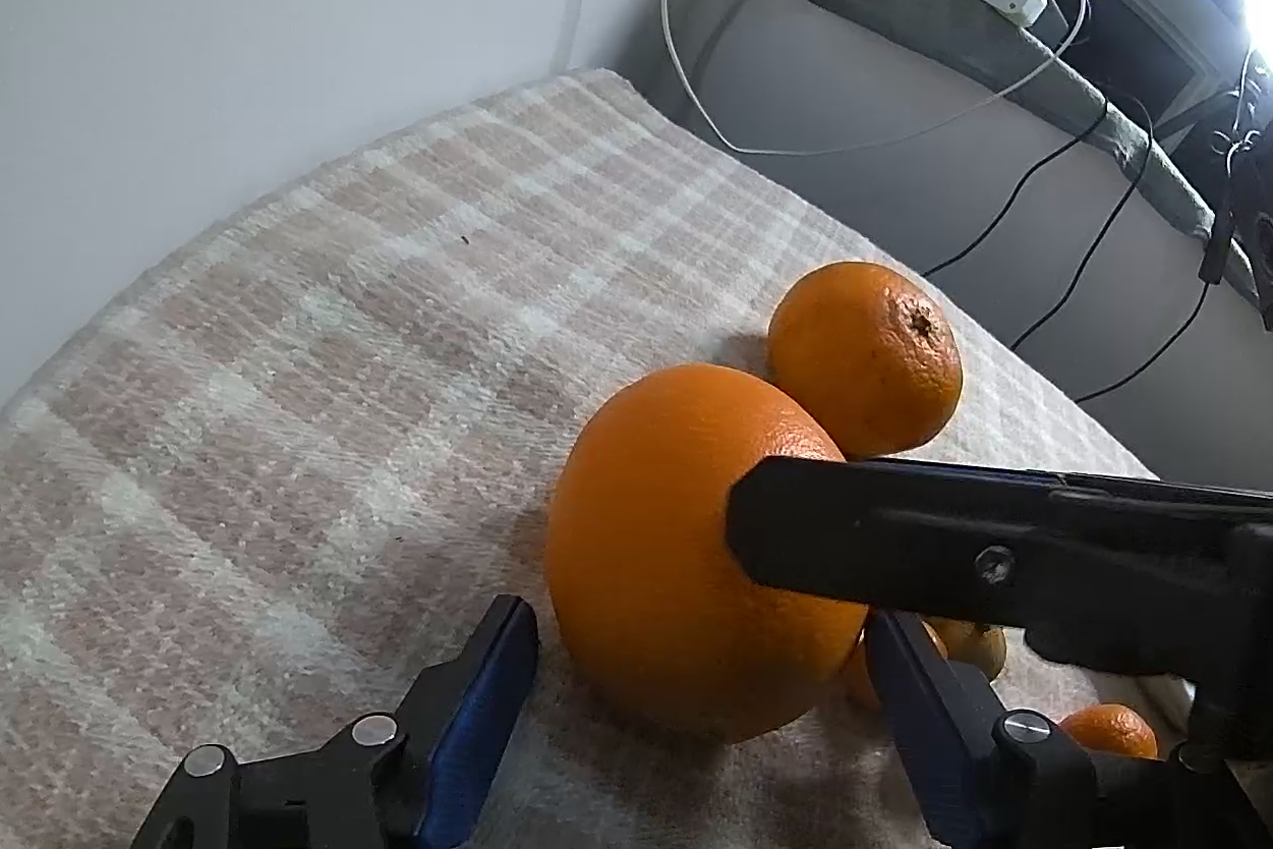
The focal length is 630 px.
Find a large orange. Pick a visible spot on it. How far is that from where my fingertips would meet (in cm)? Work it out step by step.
Where the fingertips would meet: at (702, 605), depth ≈ 13.1 cm
Large orange: at (701, 649), depth ≈ 9.4 cm
Forward = object depth - fingertip depth = 9.4 - 13.1 = -3.7 cm
Right of the fingertips ≈ 0.0 cm
Down from the fingertips ≈ -0.2 cm
Straight-line distance = √(forward² + right² + down²) = √((-3.7)² + 0.0² + (-0.2)²) = 3.7 cm
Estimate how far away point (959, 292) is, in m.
0.511
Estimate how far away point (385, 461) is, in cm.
13.1
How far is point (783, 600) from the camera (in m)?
0.097
